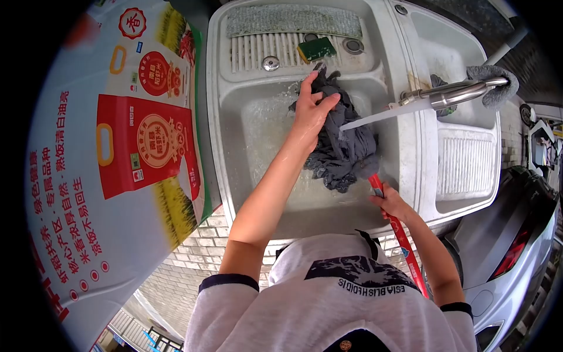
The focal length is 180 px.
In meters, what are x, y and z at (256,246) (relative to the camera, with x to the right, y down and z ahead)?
(-0.074, 0.103, 0.293)

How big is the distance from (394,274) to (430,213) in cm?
39.2

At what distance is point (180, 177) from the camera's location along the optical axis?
0.938ft

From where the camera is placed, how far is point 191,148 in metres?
0.324

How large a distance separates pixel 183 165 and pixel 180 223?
0.358ft

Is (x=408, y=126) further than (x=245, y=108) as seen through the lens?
No

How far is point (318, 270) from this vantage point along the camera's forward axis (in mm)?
232

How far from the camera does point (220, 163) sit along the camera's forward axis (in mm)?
430

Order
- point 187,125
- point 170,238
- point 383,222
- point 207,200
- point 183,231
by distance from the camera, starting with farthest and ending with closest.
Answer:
point 383,222, point 207,200, point 187,125, point 183,231, point 170,238

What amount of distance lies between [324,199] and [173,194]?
1.629 ft

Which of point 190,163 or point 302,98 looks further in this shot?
point 190,163

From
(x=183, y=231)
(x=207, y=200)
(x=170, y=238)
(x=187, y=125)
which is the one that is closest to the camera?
(x=170, y=238)

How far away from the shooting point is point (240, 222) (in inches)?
11.52

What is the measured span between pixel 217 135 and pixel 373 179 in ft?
1.380

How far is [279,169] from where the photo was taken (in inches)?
11.00

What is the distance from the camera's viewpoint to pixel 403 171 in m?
0.445

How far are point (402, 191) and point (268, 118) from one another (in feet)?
1.568

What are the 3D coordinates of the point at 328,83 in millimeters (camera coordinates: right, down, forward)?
(70, -254, 391)

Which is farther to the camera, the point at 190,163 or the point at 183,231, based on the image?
the point at 190,163

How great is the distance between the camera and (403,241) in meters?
0.395

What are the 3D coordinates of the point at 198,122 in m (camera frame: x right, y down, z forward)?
(-0.234, -0.149, 0.353)

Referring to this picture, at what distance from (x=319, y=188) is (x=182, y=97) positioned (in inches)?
20.16

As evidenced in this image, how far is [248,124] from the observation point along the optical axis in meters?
0.556
